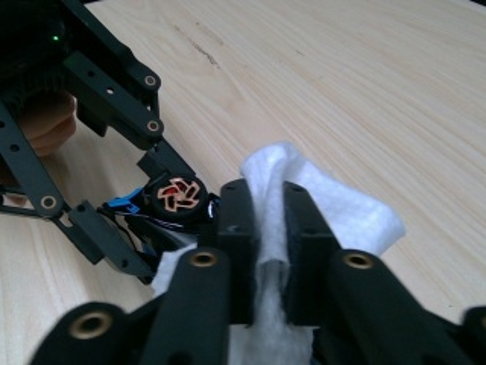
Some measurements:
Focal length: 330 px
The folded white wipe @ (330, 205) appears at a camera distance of 11.0 cm.
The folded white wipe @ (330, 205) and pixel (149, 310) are 6.9 cm apart.
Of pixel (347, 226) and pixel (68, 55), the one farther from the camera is pixel (68, 55).
